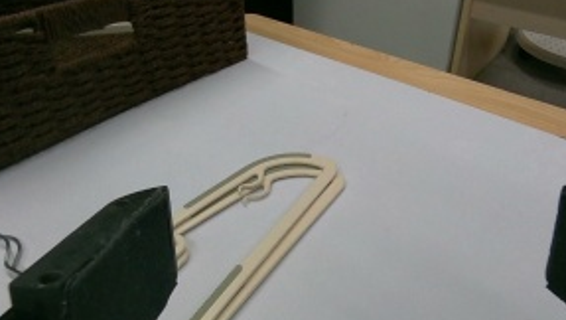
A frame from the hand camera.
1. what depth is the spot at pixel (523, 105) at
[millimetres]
471 mm
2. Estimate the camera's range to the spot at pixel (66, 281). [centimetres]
6.3 cm
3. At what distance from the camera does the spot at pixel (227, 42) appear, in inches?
21.1 in
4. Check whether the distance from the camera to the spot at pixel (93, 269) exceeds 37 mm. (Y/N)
Y
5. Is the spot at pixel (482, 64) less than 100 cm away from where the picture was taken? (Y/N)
N
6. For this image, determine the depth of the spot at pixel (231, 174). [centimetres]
37.6 cm
